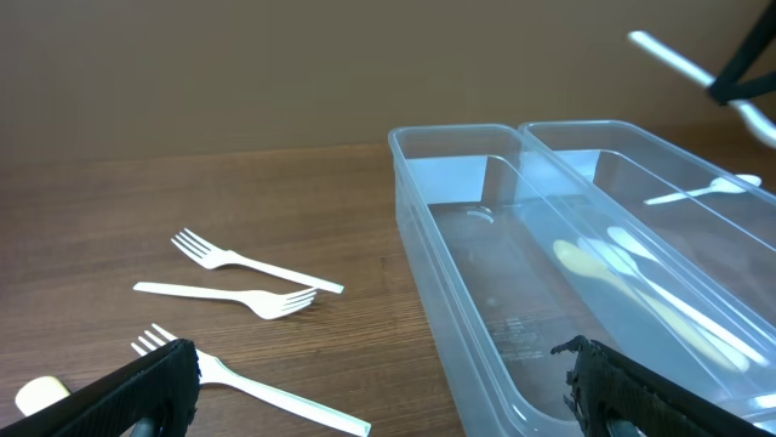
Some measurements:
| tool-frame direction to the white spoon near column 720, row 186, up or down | down |
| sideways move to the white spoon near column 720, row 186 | 276 millimeters right |
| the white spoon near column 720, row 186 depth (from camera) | 324 millimeters |
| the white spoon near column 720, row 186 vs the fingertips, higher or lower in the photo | higher |
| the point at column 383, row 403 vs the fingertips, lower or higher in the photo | lower |
